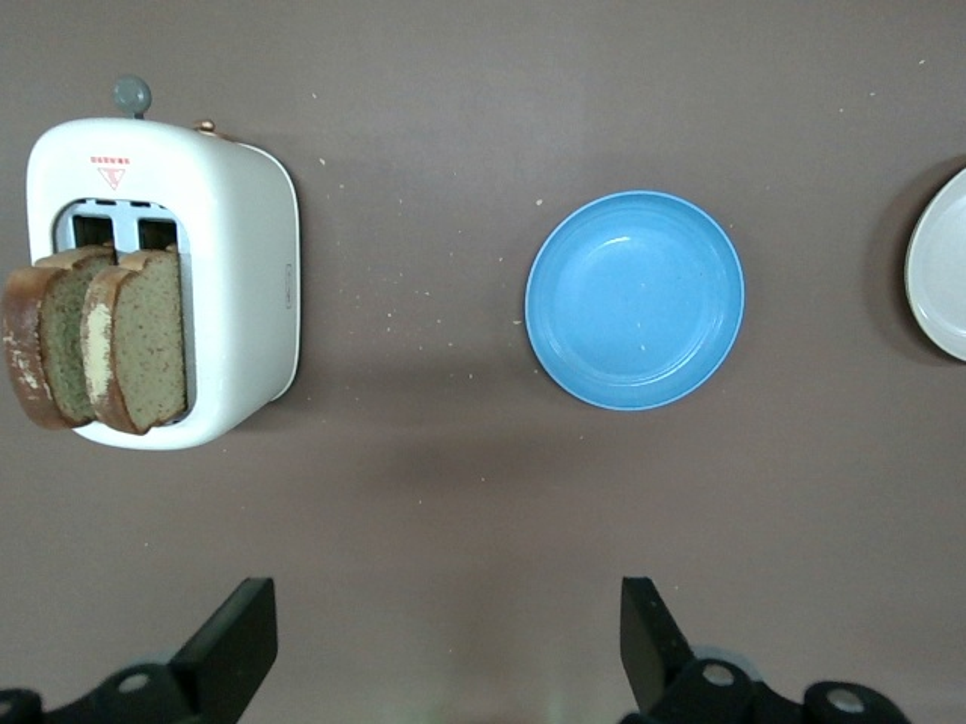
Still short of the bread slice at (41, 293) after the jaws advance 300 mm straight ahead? No.
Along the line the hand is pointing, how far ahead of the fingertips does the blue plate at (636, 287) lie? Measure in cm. Roughly 38.6 cm.
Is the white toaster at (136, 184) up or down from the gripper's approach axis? Up.
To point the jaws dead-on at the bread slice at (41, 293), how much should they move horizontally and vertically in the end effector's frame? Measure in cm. 23.4 cm to the left / 9.0 cm up.
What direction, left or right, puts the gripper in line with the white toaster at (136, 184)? Left.
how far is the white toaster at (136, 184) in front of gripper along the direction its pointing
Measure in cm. Roughly 21.5 cm.
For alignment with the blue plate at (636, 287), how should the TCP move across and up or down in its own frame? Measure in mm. 146 mm to the right / 104 mm up.
